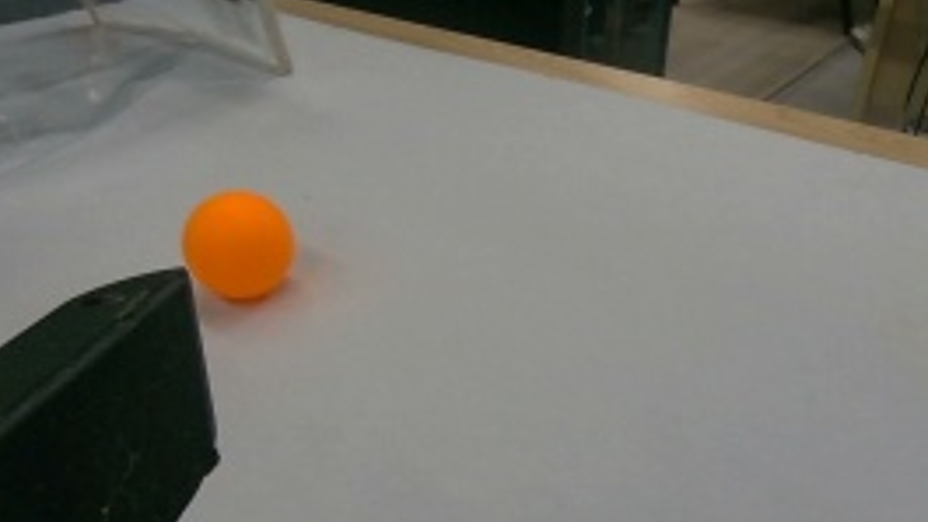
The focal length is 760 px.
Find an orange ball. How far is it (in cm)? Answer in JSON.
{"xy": [236, 229], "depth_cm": 27.2}
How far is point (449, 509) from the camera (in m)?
0.211
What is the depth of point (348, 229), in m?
0.339
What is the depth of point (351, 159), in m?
0.399
